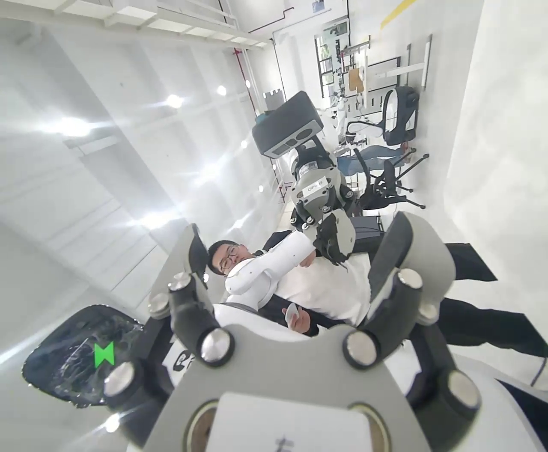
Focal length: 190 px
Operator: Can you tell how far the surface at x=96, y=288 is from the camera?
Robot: ~3.34m.
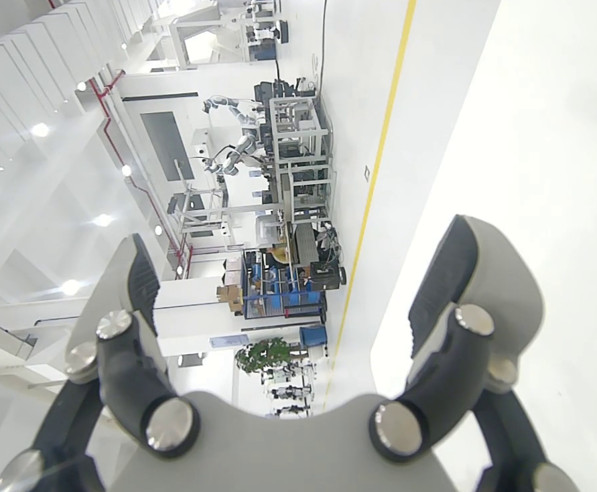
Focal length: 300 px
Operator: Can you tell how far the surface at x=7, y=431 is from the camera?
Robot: ~4.39m.
